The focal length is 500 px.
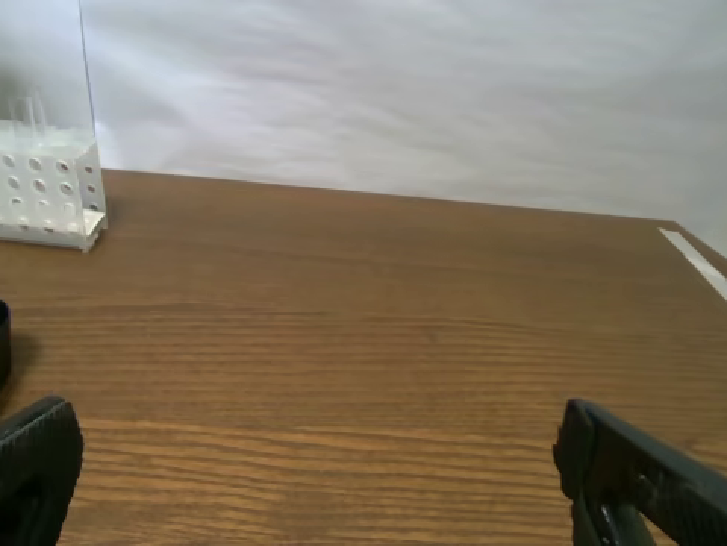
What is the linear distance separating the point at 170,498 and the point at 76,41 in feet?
1.616

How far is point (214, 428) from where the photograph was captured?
29.0 centimetres

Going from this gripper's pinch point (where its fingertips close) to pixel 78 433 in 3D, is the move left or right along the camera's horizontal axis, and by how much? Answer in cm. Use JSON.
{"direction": "left", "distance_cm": 4.7}

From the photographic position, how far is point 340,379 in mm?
345

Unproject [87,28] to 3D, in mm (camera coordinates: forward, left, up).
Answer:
(499, 294, 260)

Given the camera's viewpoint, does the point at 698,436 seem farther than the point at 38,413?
Yes

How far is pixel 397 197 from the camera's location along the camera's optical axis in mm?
636

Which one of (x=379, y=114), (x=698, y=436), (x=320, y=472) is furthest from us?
(x=379, y=114)

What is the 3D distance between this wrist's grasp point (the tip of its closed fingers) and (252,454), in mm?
205

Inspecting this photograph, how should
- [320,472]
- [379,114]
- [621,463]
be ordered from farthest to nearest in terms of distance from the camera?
[379,114] → [320,472] → [621,463]

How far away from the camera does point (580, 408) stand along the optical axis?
0.091 m

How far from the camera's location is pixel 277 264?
0.456 m

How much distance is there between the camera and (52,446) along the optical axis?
8.1 centimetres

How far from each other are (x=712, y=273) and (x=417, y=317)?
39.5cm

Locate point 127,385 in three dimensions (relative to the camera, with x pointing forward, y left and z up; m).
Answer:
(0.305, 0.152, -0.073)

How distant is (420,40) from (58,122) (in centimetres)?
42.2

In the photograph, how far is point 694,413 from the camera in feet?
1.255

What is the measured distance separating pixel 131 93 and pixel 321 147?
0.227 meters

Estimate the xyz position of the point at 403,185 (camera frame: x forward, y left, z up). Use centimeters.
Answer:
(64.6, -5.0, 11.2)

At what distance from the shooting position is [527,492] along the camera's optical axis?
29.5 cm

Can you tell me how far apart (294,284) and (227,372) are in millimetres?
122

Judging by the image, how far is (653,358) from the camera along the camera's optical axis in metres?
0.434

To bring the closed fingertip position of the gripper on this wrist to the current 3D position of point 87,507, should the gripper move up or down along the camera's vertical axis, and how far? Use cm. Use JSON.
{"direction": "down", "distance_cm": 8.8}

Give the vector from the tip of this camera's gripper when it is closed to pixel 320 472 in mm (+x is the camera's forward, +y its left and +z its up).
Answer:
(182, 17, -84)

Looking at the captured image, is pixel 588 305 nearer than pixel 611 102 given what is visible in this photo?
Yes

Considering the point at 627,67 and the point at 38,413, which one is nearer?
the point at 38,413

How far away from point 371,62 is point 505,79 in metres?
0.157
